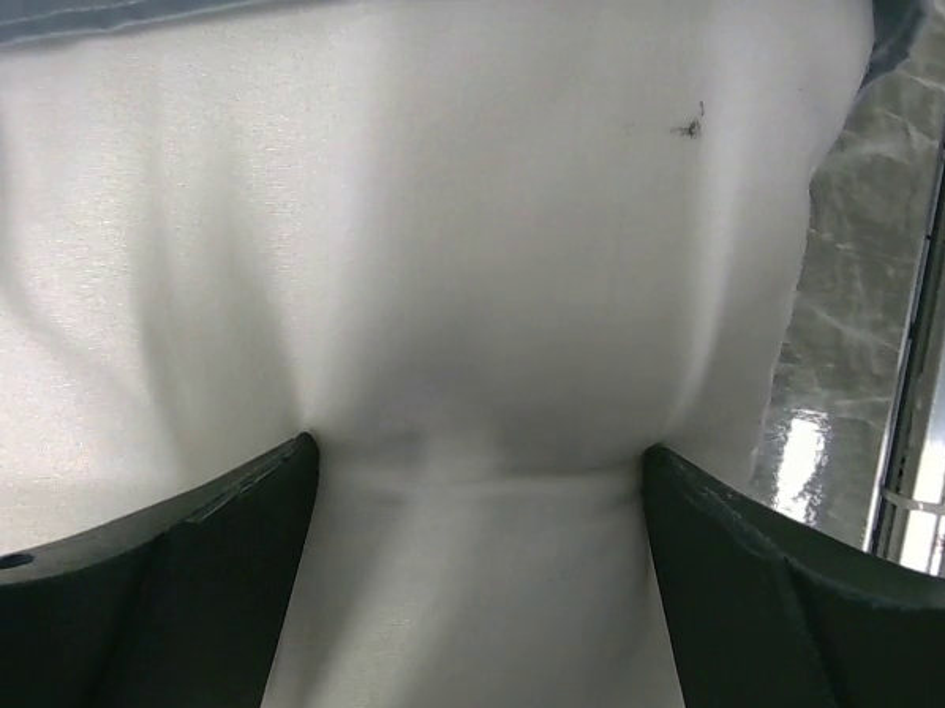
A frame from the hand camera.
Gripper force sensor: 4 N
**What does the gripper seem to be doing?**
It seems to be handling a piece of soft white fabric.

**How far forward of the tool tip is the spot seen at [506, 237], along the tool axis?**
3.6 centimeters from the fingertips.

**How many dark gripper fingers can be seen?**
Two

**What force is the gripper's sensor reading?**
4 N

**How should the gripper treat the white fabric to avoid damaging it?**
Hold it gently and move it slowly so the cloth doesn't snag or tear.

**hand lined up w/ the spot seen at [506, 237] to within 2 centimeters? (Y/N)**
N.

